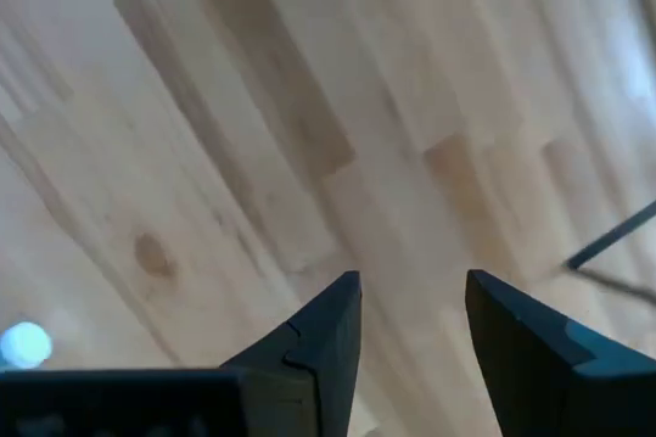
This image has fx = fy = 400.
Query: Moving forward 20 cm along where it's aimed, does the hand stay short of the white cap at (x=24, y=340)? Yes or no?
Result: no
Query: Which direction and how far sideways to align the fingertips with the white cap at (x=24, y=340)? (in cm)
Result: 22.8 to the left
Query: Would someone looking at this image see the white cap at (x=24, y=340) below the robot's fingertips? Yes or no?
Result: yes
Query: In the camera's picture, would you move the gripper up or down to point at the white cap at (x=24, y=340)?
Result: down
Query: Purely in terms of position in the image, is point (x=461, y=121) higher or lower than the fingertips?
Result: higher
